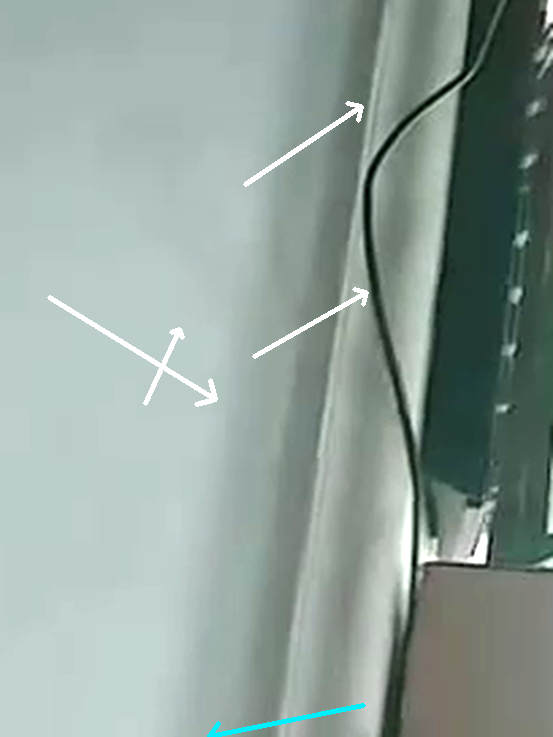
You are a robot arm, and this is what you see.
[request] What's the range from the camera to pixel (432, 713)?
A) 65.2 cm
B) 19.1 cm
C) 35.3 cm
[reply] C)
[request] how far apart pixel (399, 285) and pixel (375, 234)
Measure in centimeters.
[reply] 2.1 cm
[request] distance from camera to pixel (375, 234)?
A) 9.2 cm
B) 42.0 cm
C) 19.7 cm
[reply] B)
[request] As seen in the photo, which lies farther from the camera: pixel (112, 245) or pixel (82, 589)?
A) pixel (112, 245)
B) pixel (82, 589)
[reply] A)
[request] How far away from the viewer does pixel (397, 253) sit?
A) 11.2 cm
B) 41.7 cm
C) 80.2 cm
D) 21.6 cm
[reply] B)
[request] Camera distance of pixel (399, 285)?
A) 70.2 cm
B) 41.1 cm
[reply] B)
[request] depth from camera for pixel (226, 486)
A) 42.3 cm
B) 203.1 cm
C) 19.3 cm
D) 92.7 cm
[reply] A)
